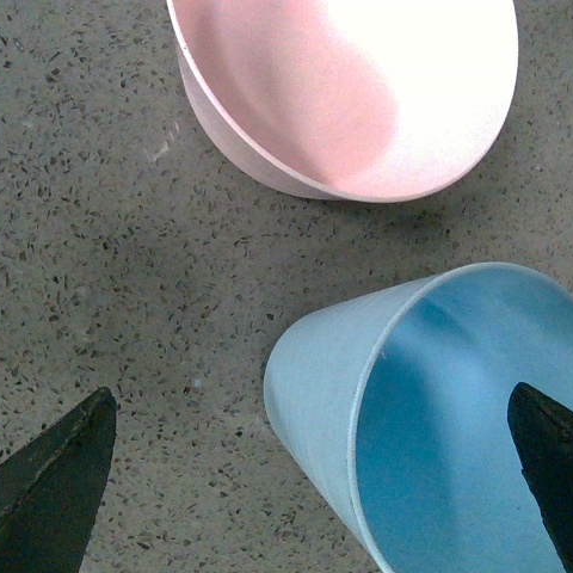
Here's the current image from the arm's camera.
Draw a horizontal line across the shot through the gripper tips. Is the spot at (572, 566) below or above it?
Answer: below
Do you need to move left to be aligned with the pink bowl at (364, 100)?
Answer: no
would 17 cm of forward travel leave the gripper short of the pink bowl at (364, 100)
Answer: no
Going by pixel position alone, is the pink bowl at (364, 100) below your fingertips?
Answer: no
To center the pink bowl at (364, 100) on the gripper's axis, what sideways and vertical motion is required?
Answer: right 2.9 cm; up 4.1 cm
